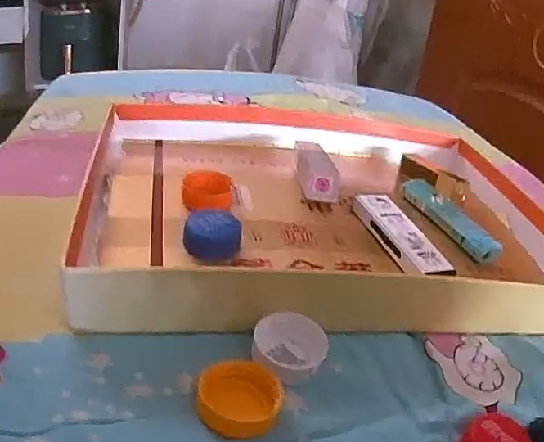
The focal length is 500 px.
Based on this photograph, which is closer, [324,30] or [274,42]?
[324,30]

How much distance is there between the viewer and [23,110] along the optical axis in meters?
1.686

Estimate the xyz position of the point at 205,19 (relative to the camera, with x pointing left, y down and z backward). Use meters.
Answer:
(0.261, -0.883, -2.030)

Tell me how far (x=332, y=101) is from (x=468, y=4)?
64.9 centimetres

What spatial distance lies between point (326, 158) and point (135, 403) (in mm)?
214

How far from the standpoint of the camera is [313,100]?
579 mm

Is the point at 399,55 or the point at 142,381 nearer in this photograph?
the point at 142,381

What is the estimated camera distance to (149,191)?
0.297 metres

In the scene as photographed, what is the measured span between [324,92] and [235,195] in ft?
1.232

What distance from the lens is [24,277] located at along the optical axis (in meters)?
0.219

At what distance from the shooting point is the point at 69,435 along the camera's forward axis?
0.489 ft

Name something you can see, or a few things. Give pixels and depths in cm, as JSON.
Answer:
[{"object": "long white box", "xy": [404, 233], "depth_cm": 28.2}, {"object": "small pink-ended box", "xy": [318, 178], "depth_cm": 30.4}, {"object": "blue cap", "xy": [213, 233], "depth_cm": 25.0}, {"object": "blue packet", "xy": [453, 217], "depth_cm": 31.9}, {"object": "gold box", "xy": [437, 172], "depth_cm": 37.0}]

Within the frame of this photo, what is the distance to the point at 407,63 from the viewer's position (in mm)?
1647

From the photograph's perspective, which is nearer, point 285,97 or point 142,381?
point 142,381

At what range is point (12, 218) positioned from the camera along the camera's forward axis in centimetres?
26.4

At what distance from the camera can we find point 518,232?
1.136 ft

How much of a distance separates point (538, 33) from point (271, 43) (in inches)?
58.20

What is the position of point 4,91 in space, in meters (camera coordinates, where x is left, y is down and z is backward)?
(1.029, -0.581, -1.768)
